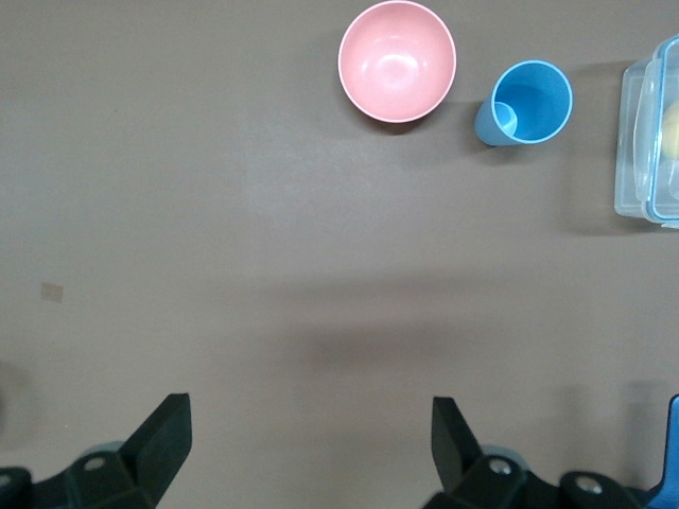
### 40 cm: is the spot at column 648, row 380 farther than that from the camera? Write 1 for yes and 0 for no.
1

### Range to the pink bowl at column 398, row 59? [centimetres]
50.5 cm

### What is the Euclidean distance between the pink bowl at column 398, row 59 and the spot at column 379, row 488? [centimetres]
57.8 cm

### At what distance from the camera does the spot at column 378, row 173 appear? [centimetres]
53.4 cm

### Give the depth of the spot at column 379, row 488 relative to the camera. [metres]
0.580 m

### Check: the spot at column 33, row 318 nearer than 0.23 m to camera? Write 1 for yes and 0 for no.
0

